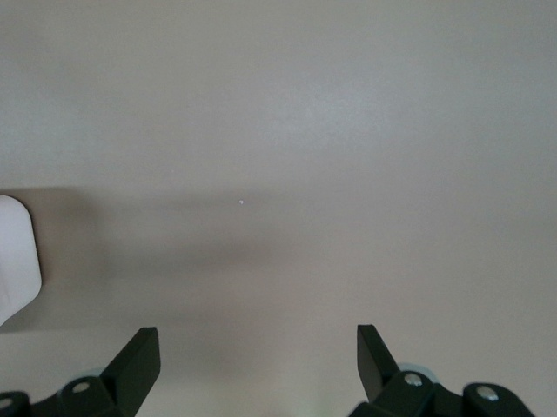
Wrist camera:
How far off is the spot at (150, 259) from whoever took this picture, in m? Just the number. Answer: 0.589
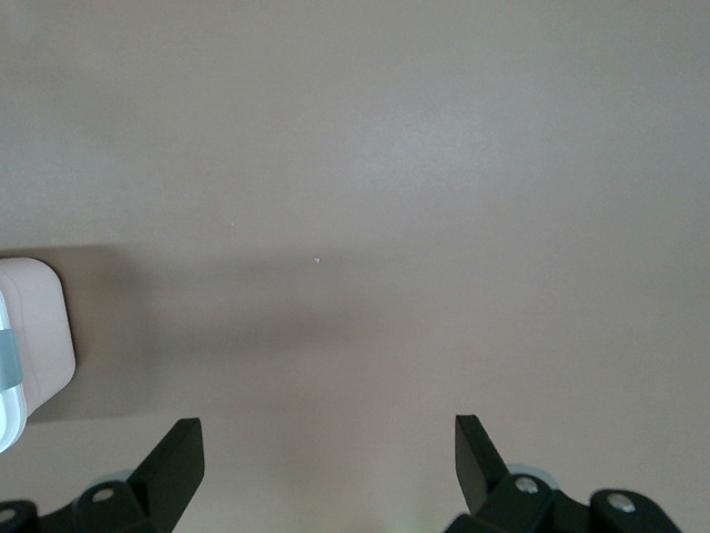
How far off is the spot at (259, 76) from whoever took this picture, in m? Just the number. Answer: 0.548
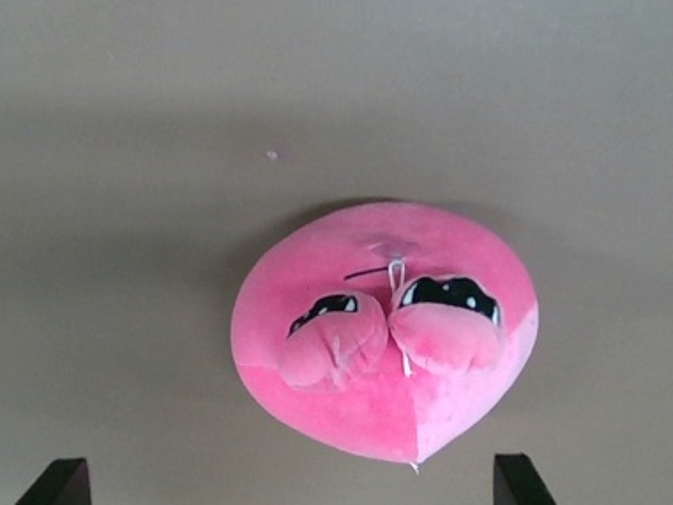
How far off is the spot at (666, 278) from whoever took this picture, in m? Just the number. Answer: 0.480
